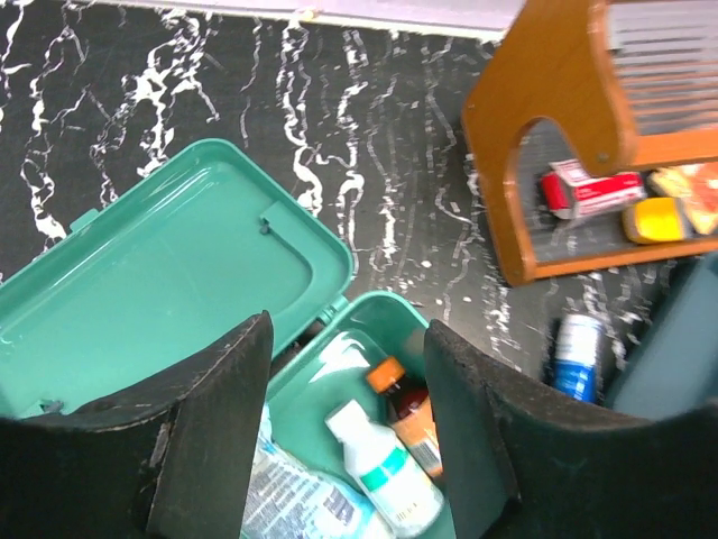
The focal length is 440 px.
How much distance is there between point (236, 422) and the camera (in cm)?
10.8

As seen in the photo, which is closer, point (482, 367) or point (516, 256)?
point (482, 367)

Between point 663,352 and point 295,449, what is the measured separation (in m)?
0.347

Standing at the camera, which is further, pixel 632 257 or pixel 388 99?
pixel 388 99

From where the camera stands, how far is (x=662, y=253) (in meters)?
0.402

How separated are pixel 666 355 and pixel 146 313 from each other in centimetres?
44.8

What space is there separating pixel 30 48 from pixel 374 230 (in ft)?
1.178

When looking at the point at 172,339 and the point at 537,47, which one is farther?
the point at 537,47

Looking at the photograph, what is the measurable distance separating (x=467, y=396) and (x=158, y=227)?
271 mm

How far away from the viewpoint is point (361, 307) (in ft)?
0.929

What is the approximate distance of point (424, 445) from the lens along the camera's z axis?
0.323 m

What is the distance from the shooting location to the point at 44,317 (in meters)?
0.285

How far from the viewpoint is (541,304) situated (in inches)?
15.96

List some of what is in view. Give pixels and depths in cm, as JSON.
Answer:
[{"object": "brown bottle", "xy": [398, 393], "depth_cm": 33.4}, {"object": "white bottle", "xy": [381, 466], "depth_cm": 31.0}]

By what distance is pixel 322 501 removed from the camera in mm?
313

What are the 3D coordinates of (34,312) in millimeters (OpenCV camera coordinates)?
(-208, 26, 286)

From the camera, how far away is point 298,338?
27.0 cm

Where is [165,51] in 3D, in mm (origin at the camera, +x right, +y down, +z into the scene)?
(-178, -213, 419)
